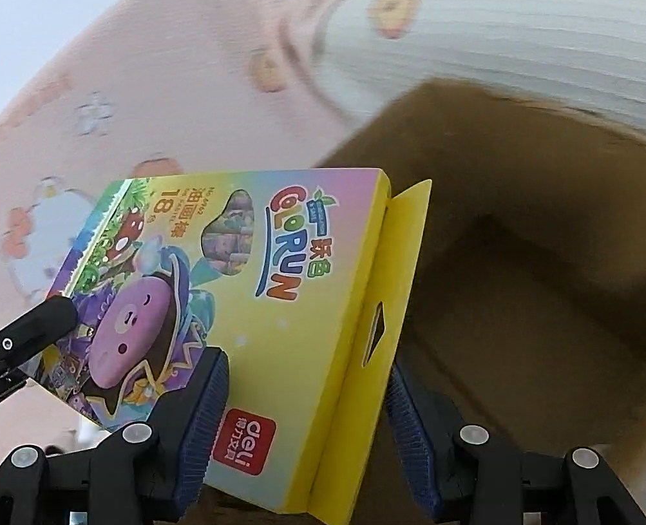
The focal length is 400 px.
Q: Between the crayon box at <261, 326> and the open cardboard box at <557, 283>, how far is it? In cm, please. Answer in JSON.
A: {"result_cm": 25.6}
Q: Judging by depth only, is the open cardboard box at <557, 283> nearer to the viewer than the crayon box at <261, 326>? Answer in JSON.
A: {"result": false}
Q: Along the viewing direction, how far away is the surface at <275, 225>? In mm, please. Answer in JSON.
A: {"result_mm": 140}
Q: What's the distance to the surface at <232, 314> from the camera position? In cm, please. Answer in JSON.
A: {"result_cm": 13.1}
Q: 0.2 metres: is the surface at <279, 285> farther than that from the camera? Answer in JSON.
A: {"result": false}
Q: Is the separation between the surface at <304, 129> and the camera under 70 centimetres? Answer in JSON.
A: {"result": true}
